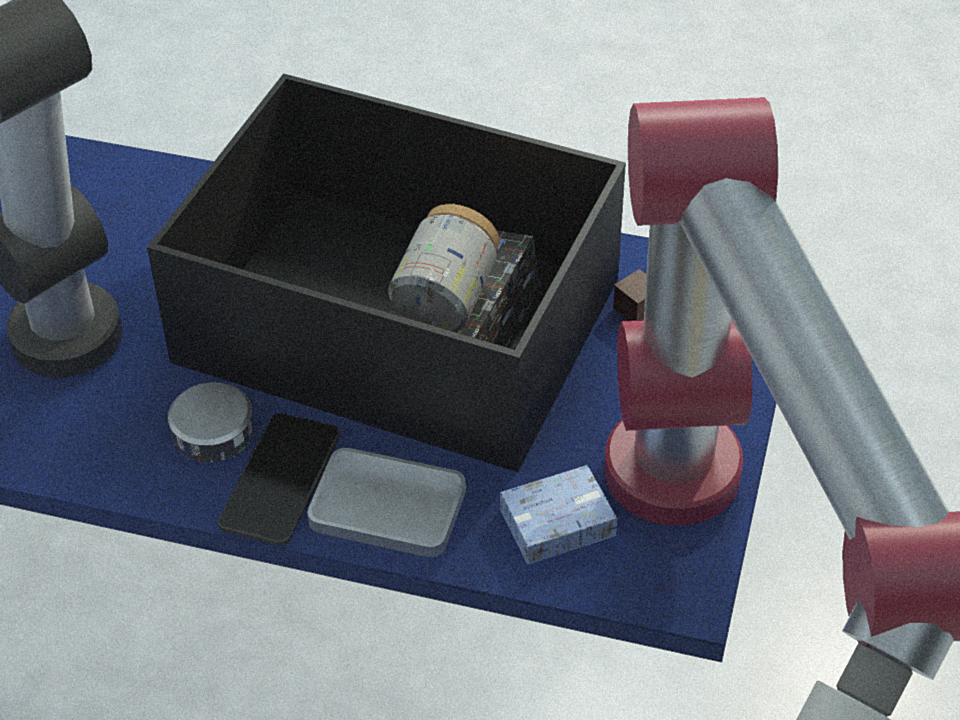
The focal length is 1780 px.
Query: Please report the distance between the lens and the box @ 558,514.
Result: 1.72 m
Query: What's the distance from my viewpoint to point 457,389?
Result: 1.73 m
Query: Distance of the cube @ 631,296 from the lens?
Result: 1.91 m
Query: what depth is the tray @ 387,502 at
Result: 1.76 m
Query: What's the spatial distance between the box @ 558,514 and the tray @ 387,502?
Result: 0.17 m
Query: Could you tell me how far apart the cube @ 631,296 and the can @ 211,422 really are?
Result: 0.47 m
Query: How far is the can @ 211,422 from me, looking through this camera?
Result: 1.79 m
